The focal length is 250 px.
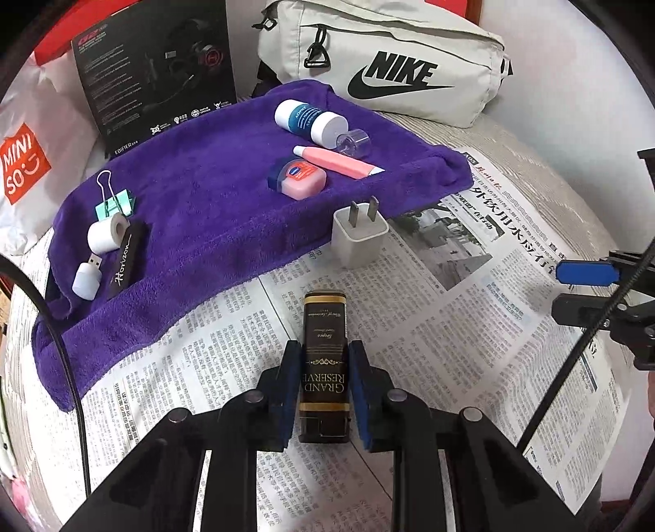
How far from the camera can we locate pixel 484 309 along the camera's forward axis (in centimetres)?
13.9

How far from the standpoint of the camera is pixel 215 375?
0.395ft

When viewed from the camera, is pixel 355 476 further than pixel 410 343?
No

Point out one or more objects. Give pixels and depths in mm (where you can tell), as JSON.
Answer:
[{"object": "white plug adapter", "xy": [359, 236], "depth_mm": 133}, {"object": "pink tube", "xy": [340, 163], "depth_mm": 187}, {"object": "USB stick", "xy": [88, 278]}, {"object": "black stick", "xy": [127, 262], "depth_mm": 137}, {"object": "purple towel", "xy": [205, 213], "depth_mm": 172}, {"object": "newspaper", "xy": [471, 311], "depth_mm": 139}]

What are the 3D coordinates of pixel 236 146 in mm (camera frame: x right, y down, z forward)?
(-91, -143, 222)

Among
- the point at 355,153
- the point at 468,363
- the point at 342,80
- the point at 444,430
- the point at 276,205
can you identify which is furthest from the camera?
the point at 342,80

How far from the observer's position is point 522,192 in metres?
0.213

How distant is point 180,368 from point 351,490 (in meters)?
0.112

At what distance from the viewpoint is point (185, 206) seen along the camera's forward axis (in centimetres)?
17.7

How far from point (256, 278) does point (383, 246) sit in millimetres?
85

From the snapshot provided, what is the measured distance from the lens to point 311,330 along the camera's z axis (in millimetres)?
123

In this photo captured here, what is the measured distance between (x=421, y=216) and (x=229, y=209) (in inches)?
5.78

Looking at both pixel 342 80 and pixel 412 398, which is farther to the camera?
pixel 342 80

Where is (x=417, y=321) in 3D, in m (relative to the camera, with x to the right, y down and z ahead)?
(0.054, 0.021, 0.137)

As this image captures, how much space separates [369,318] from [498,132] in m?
0.451

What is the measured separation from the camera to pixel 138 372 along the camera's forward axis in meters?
0.117

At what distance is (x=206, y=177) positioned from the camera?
0.196 meters

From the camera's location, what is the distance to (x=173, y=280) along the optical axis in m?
0.111
